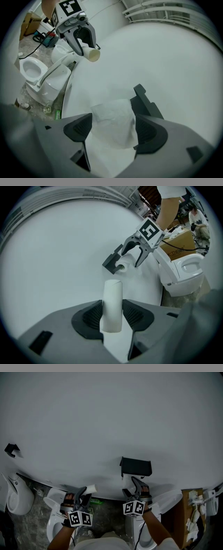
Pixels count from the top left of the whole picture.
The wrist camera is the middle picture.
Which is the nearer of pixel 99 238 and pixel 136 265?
pixel 136 265

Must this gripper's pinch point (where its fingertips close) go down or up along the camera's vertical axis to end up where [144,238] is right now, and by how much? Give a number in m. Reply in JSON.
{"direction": "up", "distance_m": 0.170}

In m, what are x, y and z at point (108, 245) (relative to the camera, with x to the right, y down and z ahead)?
(-0.023, -0.223, 0.380)

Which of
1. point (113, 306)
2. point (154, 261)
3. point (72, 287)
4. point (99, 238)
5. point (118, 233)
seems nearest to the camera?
point (113, 306)

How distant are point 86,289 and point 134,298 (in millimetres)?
352

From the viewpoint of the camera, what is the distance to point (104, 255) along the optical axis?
1.128ft

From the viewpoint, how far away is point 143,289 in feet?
1.489

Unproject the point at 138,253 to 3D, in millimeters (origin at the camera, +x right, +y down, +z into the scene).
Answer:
(314, -239, 549)

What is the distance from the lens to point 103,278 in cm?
30.7

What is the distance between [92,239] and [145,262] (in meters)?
0.618

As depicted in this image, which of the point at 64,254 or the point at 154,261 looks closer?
the point at 64,254

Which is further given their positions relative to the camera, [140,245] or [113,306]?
[140,245]

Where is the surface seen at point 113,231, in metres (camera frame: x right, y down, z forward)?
(0.017, -0.438, 0.450)

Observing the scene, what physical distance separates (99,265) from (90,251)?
0.110 m

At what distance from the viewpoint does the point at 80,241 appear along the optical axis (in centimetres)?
28.6

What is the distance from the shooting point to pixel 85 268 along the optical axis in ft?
0.892

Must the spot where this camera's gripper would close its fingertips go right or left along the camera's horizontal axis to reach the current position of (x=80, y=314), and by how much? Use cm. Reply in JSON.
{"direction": "left", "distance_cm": 4.0}

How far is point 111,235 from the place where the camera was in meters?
0.425

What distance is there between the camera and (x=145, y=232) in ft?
0.396

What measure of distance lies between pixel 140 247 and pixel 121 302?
0.701ft

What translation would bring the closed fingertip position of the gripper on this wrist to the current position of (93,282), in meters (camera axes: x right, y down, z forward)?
(-0.109, -0.011, 0.166)

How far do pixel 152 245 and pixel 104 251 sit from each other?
0.295 m

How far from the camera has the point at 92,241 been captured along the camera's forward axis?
0.324 metres

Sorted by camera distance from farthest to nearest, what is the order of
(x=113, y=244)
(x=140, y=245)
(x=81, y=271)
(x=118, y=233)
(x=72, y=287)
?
(x=118, y=233) → (x=113, y=244) → (x=81, y=271) → (x=72, y=287) → (x=140, y=245)

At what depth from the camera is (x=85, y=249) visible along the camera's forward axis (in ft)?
0.963

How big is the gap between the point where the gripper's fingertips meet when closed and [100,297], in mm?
193

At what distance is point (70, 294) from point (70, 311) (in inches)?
9.26
